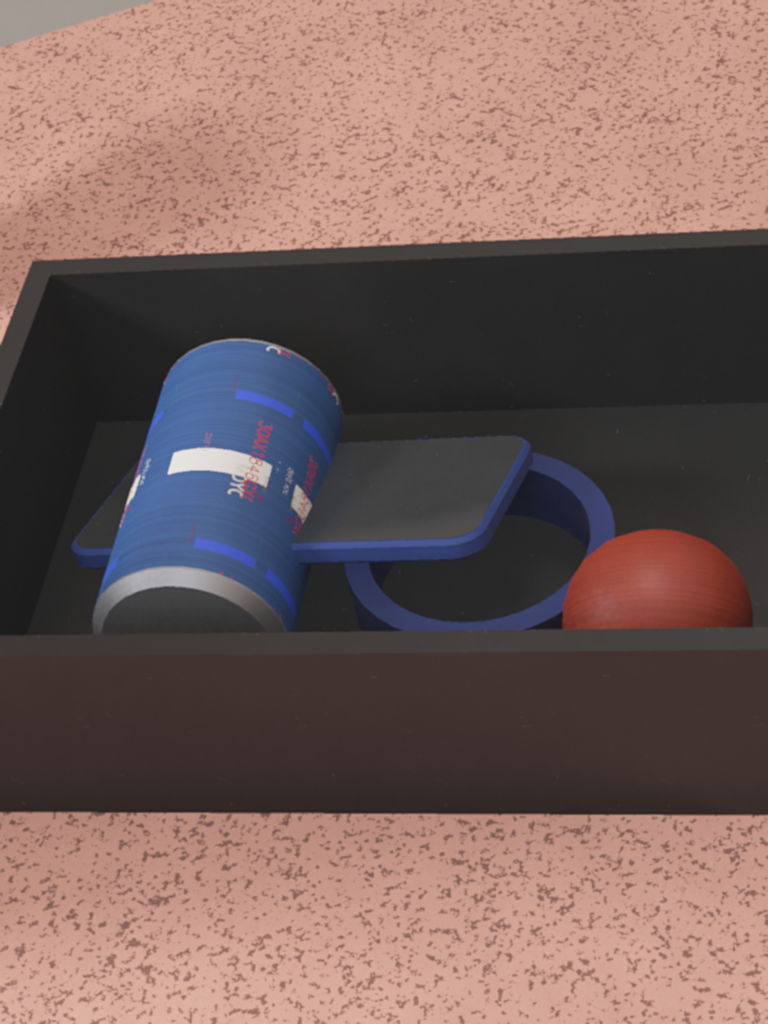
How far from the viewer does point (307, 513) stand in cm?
88.9

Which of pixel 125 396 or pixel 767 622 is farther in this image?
pixel 125 396

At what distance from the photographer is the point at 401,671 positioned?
79.5 cm

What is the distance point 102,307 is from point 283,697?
0.22 metres

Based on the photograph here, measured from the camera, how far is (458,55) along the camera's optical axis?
1.16 m

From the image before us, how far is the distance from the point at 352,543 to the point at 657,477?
0.423 ft

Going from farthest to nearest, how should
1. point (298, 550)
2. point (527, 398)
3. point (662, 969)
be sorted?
point (527, 398), point (298, 550), point (662, 969)

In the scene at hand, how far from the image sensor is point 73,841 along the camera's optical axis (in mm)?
857

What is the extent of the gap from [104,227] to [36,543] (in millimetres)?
211

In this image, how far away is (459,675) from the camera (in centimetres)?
79.2

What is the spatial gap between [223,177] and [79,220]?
64 mm

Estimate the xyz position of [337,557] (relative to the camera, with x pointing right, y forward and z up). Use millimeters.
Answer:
(-15, 868, -15)

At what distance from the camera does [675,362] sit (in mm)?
945

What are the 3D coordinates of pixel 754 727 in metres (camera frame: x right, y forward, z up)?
(0.111, 0.790, -0.065)

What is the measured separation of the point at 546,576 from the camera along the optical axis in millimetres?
906

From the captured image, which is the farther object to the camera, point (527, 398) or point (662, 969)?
point (527, 398)

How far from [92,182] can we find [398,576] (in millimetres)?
299

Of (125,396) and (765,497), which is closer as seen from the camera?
(765,497)

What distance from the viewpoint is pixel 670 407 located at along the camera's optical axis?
3.145ft

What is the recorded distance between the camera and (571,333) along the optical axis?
3.093 feet

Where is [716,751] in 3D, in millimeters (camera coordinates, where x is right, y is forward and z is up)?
(101, 800, -73)

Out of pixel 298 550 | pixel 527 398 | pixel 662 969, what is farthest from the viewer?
pixel 527 398

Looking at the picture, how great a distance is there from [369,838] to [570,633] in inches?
4.14
